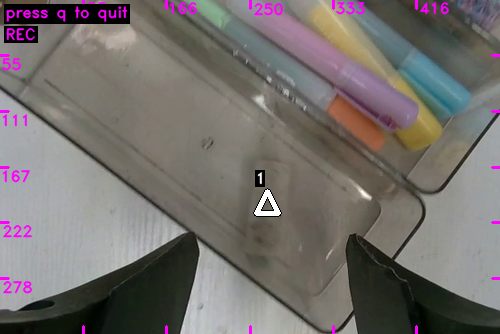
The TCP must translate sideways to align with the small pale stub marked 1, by 0.2 in left.
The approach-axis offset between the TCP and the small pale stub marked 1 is 2.3 in.
